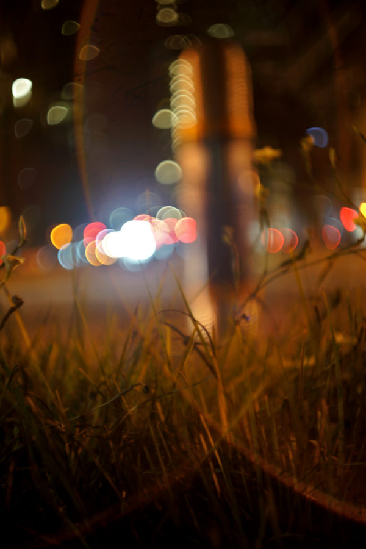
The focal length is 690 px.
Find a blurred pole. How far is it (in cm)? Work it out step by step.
Location: (215, 174)
Endpoints: (212, 39), (219, 332)
Size in pixels = sqrt((219 - 212)^2 + (332 - 39)^2) = 293 px
Actual size: about 95.0 cm
Depth = focal length * actual size / size in pixels = 690 * 95.0 / 293 = 223.7 cm
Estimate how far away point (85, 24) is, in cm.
176.1
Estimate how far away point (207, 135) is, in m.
2.217
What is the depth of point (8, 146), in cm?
188.9
